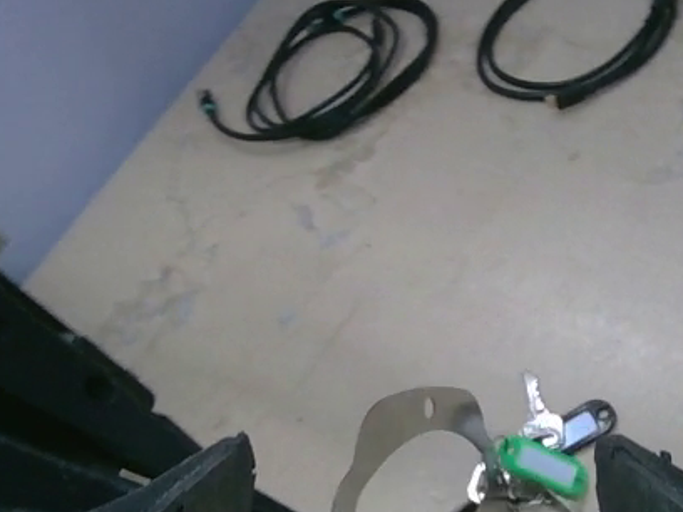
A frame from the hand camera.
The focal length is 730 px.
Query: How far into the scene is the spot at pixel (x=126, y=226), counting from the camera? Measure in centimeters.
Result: 72.1
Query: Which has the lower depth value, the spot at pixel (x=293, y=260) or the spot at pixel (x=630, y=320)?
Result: spot at pixel (x=630, y=320)
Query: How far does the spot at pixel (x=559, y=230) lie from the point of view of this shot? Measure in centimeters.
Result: 45.5
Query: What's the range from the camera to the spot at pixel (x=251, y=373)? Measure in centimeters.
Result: 52.6
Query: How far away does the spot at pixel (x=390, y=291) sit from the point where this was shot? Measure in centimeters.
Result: 50.1
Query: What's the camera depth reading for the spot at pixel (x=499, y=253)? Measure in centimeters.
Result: 47.0
